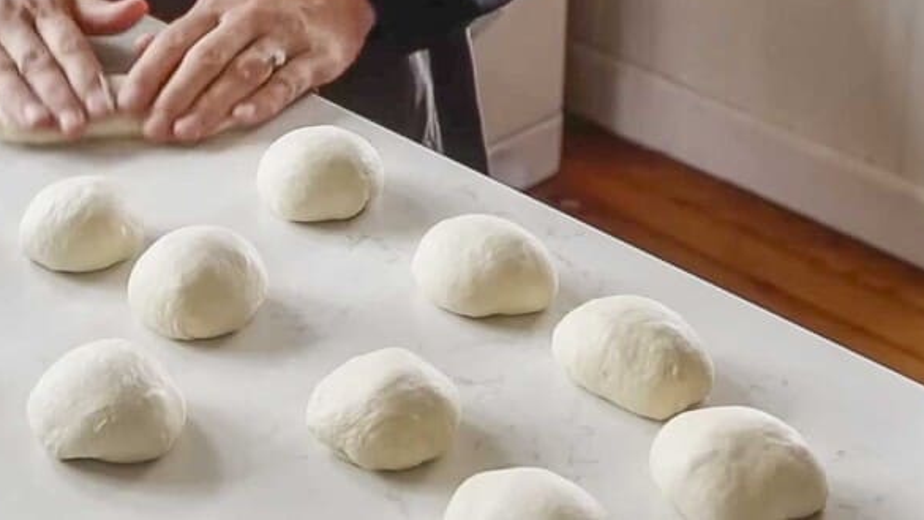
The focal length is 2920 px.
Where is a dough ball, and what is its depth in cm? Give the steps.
Location: (108, 405)
Edges: (30, 402), (187, 408)
Size in pixels = sqrt((187 - 30)^2 + (408 - 402)^2) = 157 px
Actual size: about 7.8 cm
Depth = focal length * actual size / size in pixels = 2920 * 7.8 / 157 = 145.1 cm
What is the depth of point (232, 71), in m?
1.726
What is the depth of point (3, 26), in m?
1.753
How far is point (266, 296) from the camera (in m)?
1.572
